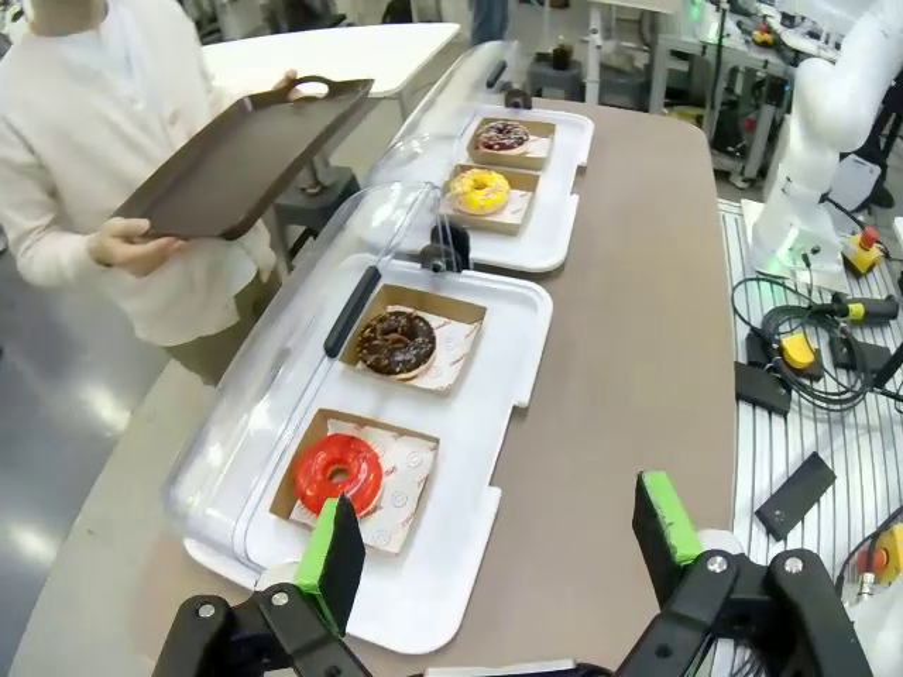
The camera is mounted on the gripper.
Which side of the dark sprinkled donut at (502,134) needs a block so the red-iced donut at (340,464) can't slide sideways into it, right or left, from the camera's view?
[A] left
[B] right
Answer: A
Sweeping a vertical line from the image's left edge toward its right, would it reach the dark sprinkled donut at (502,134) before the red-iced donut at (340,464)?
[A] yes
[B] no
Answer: B
